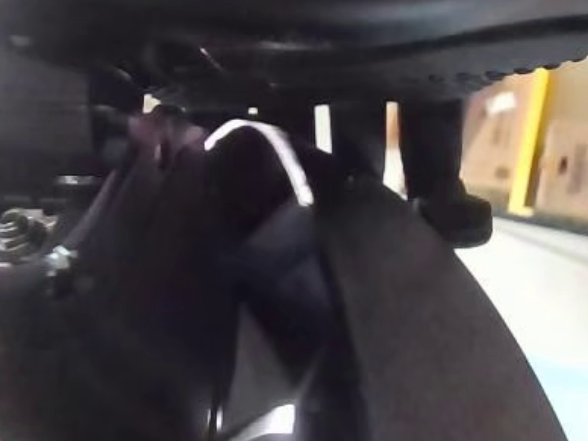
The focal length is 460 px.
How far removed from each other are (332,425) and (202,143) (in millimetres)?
47

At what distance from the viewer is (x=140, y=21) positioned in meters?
0.050

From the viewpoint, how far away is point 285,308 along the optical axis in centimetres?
7.4

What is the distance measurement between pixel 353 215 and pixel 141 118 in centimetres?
3.7

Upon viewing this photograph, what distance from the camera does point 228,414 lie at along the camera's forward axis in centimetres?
7.3

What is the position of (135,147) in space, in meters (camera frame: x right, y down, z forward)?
(-0.021, -0.010, 0.059)

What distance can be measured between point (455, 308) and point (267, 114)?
4.8 cm

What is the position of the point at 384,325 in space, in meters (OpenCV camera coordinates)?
(0.013, 0.015, 0.068)

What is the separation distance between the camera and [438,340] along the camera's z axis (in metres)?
0.070

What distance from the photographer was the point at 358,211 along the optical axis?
78mm

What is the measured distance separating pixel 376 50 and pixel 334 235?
0.093 ft

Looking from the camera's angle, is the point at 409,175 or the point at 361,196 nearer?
the point at 361,196

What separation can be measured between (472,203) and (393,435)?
83 mm

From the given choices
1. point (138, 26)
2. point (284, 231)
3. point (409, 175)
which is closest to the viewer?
point (138, 26)

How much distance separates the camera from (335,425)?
0.064 m

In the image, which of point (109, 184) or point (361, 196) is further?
point (361, 196)

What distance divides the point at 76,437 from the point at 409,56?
0.228 feet

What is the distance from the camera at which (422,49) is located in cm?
6.1

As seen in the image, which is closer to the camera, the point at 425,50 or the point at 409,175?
the point at 425,50

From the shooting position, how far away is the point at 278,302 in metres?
0.075

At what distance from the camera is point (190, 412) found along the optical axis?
6.8 cm

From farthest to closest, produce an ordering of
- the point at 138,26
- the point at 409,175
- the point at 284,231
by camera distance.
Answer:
1. the point at 409,175
2. the point at 284,231
3. the point at 138,26

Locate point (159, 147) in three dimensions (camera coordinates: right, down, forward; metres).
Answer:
(-0.019, -0.010, 0.064)
